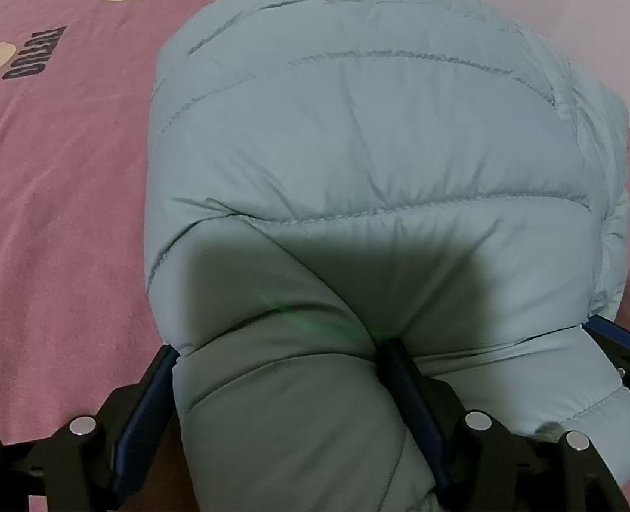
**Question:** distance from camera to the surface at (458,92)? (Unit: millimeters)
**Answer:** I'd say 103 mm.

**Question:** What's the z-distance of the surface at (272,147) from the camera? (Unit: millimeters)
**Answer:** 94 mm, roughly.

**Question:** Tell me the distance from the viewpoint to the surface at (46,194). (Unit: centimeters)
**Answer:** About 14.6 cm from the camera.

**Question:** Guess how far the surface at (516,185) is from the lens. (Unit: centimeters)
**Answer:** That's 10.3 cm.

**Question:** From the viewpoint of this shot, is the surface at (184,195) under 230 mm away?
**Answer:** yes

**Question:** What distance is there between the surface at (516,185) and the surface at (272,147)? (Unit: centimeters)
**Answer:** Approximately 7.6 cm.

